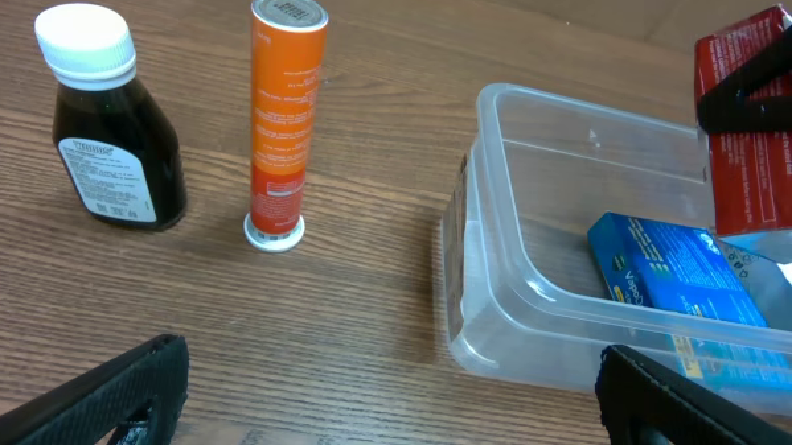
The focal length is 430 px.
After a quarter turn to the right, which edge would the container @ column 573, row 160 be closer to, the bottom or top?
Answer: Bottom.
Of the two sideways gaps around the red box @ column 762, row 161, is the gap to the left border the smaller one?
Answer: No.
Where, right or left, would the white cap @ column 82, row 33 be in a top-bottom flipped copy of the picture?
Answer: Left.
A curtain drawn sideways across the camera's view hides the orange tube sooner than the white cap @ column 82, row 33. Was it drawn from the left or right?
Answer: Right.
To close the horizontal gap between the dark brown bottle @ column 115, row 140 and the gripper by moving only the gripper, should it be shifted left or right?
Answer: Left.
